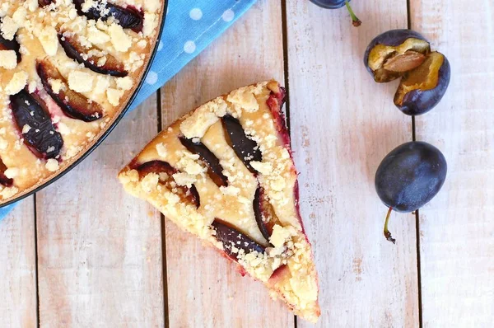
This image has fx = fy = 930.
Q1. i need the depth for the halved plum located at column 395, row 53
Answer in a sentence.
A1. The z-distance from the camera to the halved plum located at column 395, row 53 is 19.7 inches.

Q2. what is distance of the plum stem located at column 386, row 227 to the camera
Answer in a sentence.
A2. Along the camera's viewing axis, the plum stem located at column 386, row 227 is 20.3 inches out.

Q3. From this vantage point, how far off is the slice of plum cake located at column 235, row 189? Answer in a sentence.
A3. The z-distance from the camera to the slice of plum cake located at column 235, row 189 is 19.5 inches.

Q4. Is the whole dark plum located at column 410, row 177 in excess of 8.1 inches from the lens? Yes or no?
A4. yes

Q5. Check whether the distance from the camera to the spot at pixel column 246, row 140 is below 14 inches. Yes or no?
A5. no

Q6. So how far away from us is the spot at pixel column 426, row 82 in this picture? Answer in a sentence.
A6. The spot at pixel column 426, row 82 is at a depth of 19.7 inches.

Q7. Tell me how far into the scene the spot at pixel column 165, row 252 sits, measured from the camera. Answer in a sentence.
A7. The distance between the lens and the spot at pixel column 165, row 252 is 21.0 inches.

